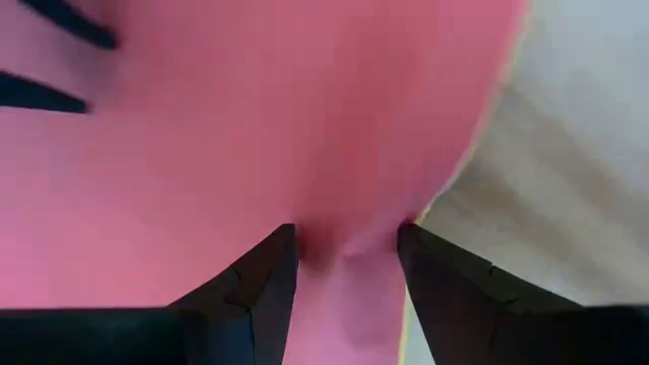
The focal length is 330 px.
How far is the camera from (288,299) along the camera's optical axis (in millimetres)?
88

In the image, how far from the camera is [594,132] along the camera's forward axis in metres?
0.088

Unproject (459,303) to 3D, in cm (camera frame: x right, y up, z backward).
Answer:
(2.9, -2.6, -7.1)

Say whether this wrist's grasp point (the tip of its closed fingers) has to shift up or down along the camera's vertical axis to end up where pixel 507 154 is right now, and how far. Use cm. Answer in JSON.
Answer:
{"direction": "up", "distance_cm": 2.7}

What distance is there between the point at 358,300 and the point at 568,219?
0.072m

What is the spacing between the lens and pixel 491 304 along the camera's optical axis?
0.199 feet

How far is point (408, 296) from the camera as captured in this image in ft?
0.379

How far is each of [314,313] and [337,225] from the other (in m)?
0.037

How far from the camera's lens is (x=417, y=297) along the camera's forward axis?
0.093m

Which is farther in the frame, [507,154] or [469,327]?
[507,154]

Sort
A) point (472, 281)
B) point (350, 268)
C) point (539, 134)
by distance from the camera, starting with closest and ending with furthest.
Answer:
point (472, 281), point (539, 134), point (350, 268)

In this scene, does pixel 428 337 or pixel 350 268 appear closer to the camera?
pixel 428 337

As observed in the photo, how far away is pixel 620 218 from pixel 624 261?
0.013 meters

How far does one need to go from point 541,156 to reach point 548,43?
0.030 m

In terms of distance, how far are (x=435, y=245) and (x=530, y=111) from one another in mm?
46

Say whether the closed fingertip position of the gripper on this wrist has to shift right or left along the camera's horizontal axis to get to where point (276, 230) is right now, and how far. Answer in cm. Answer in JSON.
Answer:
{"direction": "left", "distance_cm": 2.5}

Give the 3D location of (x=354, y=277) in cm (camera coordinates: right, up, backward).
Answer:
(1.1, -3.3, -11.9)

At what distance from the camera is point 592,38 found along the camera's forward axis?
0.084 metres

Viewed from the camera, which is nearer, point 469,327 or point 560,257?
point 469,327

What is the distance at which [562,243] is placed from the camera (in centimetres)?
9.5

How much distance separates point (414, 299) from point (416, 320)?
0.090ft

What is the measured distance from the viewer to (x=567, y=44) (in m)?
0.085

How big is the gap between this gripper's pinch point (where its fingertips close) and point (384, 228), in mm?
11

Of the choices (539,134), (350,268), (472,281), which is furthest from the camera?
(350,268)

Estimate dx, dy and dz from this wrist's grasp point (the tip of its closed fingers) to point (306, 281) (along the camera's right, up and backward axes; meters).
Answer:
(-0.017, -0.018, -0.014)

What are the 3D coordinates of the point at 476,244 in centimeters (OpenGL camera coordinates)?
(4.7, -1.9, -10.1)

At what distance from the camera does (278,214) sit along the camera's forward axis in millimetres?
121
